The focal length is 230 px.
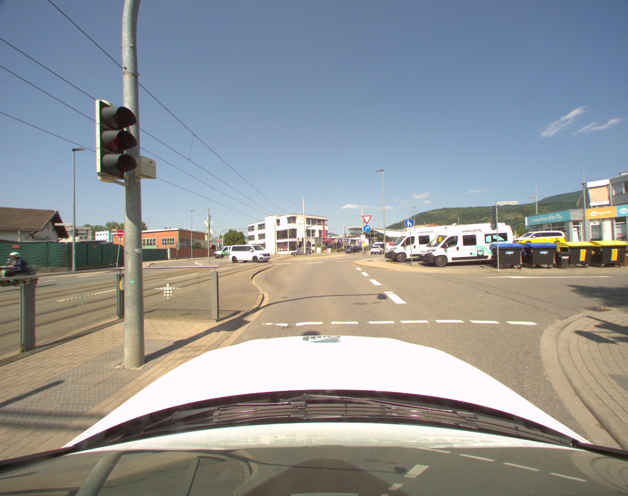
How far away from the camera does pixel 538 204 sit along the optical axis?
36.6 m

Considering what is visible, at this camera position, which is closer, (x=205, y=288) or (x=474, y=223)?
(x=205, y=288)

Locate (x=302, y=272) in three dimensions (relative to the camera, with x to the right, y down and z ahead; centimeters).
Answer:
(-100, 160, 1469)

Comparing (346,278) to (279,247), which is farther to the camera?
(279,247)

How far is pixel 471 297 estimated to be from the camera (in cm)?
660

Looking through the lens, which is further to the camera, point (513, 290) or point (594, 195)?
point (594, 195)

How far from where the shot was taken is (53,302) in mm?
6549

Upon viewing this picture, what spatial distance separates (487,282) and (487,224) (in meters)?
7.77

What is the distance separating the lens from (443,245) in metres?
15.2

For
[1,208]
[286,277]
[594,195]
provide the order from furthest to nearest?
[594,195], [1,208], [286,277]

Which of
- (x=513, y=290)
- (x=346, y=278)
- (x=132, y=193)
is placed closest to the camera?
(x=132, y=193)

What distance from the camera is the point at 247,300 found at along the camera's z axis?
6503mm

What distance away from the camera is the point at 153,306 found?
19.3 ft

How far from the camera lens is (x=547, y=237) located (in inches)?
1154

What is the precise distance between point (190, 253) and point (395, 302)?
47.5 metres

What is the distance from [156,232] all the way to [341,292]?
4884 centimetres

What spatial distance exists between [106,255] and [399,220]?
24.9 m

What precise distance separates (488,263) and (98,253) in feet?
99.8

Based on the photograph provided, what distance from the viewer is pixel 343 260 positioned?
25600mm

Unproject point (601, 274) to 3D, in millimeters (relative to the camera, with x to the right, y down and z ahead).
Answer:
(13238, 1270, 10971)

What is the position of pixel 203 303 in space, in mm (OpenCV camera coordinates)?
(-3081, 1489, 6278)

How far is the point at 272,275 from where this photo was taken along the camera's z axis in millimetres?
13488

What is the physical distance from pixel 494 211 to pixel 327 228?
64013 mm
